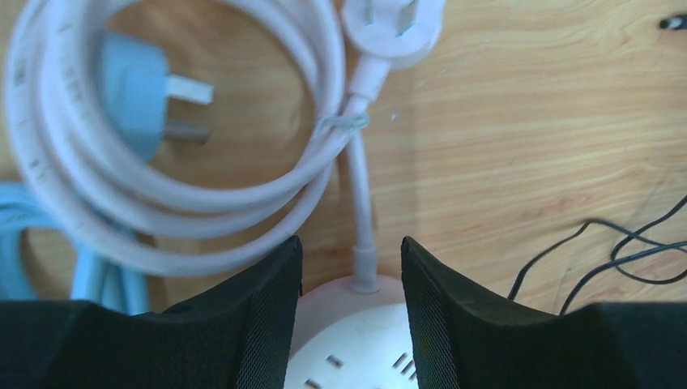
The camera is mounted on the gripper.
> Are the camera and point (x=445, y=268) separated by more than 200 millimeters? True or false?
false
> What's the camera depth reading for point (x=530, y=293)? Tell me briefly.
It's roughly 218 millimeters from the lens.
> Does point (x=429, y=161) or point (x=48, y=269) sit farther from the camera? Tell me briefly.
Point (x=429, y=161) is the farther one.
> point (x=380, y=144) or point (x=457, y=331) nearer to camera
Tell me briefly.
Point (x=457, y=331).
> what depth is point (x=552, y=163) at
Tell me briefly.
Maybe 197 millimeters.
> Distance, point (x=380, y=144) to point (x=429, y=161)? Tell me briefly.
That's roughly 28 millimeters.
